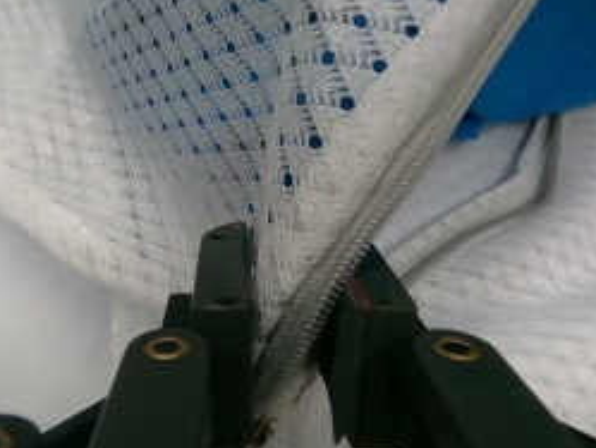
Q1. I need to know which is nearer the camera, the spot at column 506, row 120 or the spot at column 8, row 228.
A1. the spot at column 8, row 228

Q2. How far does the spot at column 333, row 20 lie from the point of view of this shot?
A2. 8.3 centimetres

Q3. Can you tell how much farther the camera is from the spot at column 63, row 63 than from the spot at column 479, row 386?
A3. 11.3 centimetres

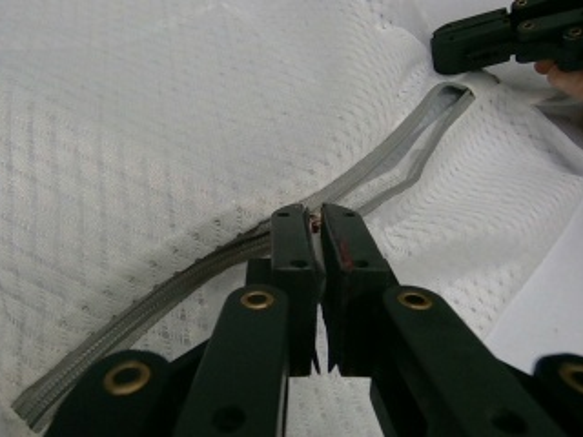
Q4. I need to know which is nearer the camera, the spot at column 430, row 115 or the spot at column 66, row 126.
A4. the spot at column 66, row 126

Q5. How far does the spot at column 401, row 39 lie from the point of view of this shot?
A5. 24.2 centimetres

Q6. Can you tell how much farther the camera is from the spot at column 474, row 90 than from the spot at column 414, row 170?
A6. 4.0 centimetres

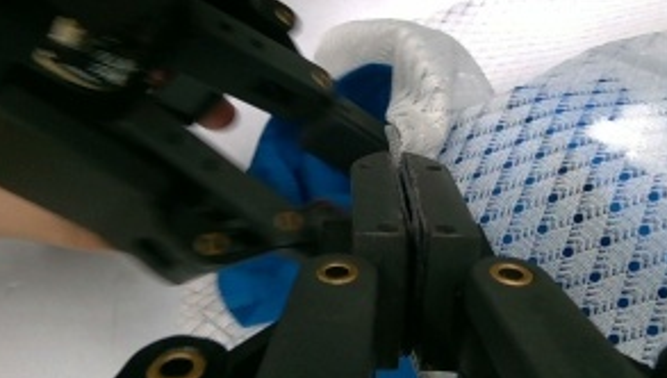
Q7. I need to know which is nearer the camera, the spot at column 169, row 167 or the spot at column 23, row 354.
A7. the spot at column 169, row 167

Q8. How far does the spot at column 167, row 313 lie from the point of view of this shot?
A8. 19.5 centimetres

Q9. Can you tell how much farther the camera is from the spot at column 313, row 183 than from the spot at column 203, row 58?
A9. 3.0 centimetres

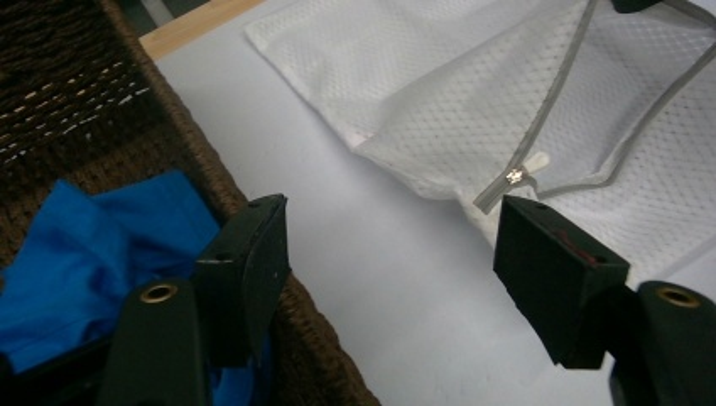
Q10. I need to know which is nearer the camera, the spot at column 353, row 349 or the spot at column 301, row 24.
A10. the spot at column 353, row 349

Q11. How far does the blue cloth at column 93, row 254 lie from the point of view of this shot?
A11. 19.3 centimetres

